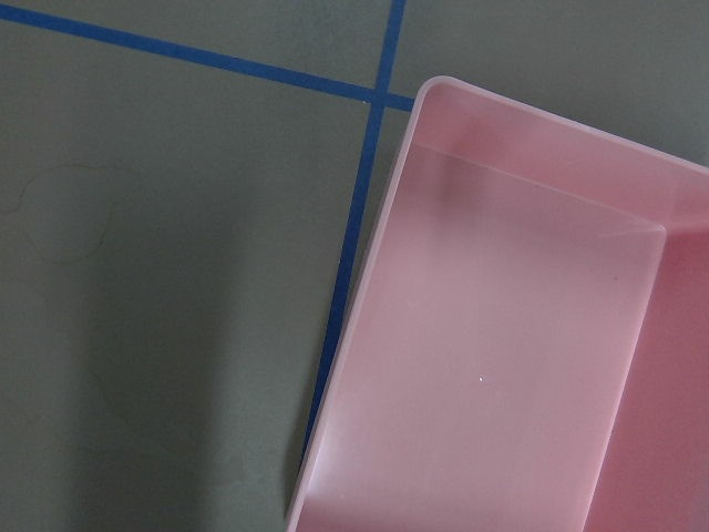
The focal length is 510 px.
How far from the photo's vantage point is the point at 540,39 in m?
0.390

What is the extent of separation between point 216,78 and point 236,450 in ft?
0.875

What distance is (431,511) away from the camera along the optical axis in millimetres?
376

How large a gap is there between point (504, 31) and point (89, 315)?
14.46 inches

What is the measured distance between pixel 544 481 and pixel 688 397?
118 millimetres

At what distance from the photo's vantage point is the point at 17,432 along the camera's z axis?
1.157 ft

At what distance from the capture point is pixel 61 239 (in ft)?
1.166

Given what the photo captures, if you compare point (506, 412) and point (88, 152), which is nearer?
point (88, 152)

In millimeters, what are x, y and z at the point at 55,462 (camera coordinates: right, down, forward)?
(-209, 138, 355)

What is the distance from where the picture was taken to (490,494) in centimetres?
38.1

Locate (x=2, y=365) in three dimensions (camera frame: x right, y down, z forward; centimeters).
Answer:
(-24.4, 7.0, 35.2)

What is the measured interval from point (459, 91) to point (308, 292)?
17.3 cm

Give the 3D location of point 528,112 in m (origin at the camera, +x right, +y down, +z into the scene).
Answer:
(0.096, -0.084, 0.284)

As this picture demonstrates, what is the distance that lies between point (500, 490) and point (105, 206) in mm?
352

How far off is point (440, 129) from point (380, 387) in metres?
0.187

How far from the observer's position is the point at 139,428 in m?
0.361

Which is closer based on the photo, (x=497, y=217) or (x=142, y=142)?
(x=142, y=142)

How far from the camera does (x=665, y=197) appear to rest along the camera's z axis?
35.1 centimetres

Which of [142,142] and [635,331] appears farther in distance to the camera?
[635,331]

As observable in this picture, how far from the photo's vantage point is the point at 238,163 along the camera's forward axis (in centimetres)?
36.7

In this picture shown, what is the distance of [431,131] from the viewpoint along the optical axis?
0.349 meters
